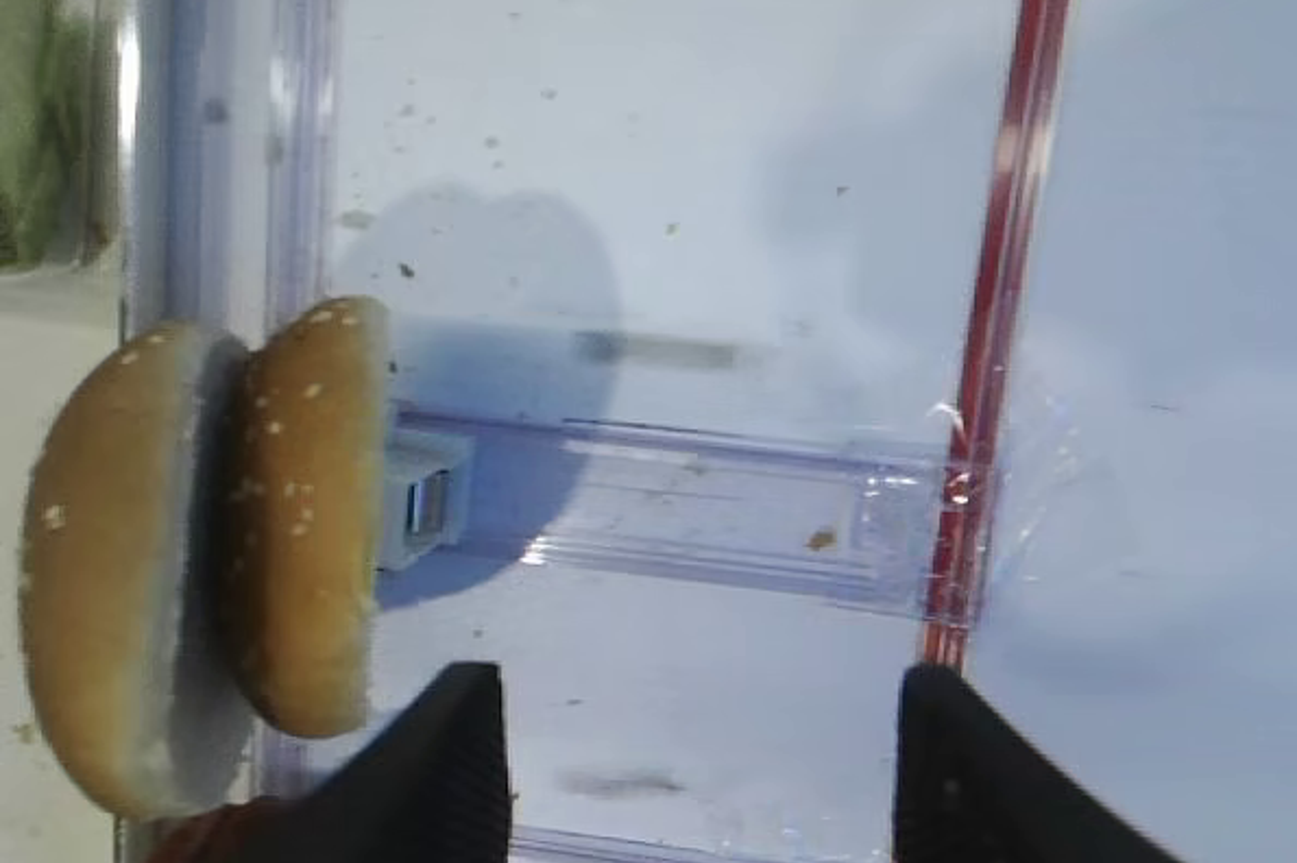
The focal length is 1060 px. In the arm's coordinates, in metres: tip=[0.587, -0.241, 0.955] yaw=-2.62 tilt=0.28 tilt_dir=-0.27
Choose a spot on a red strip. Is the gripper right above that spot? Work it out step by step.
Red strip: pixel (1034, 73)
Going straight down, the gripper lands at: (812, 486)
Gap right in the picture ≈ 0.046 m
Gap up in the picture ≈ 0.094 m
Picture right, in the arm's axes = (cos(yaw), sin(yaw)) = (cos(-2.62), sin(-2.62)) = (-0.867, -0.498)
Picture up, in the arm's axes = (-sin(yaw), cos(yaw)) = (0.498, -0.867)
Move = gap right · picture right + gap up · picture up = 0.046 · (-0.867, -0.498) + 0.094 · (0.498, -0.867) = (0.007, -0.104) m
Target = tip + move = (0.587, -0.241) + (0.007, -0.104) = (0.594, -0.345) m
Distance to move = √(0.007² + (-0.104)²) = 0.104 m
Lined up (within 0.02 m)? 0.104 ≥ 0.02, so no
